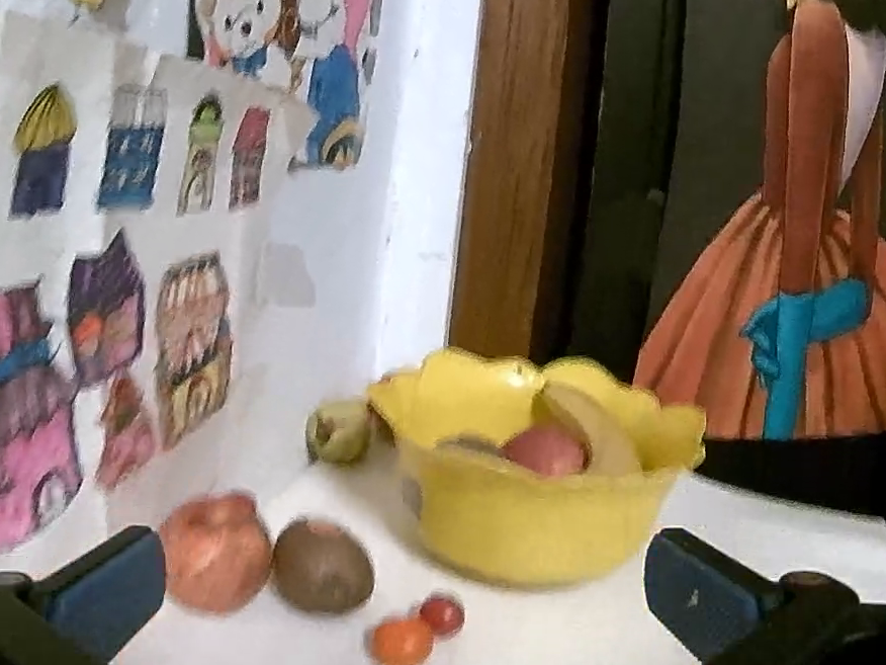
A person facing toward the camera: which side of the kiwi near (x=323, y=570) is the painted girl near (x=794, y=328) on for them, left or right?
Left.

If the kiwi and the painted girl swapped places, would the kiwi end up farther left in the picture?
No.

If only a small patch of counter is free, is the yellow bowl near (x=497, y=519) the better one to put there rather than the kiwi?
No.

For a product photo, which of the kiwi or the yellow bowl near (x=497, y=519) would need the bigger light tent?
The yellow bowl.

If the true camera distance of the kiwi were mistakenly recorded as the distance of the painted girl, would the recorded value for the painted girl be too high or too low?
Too low.

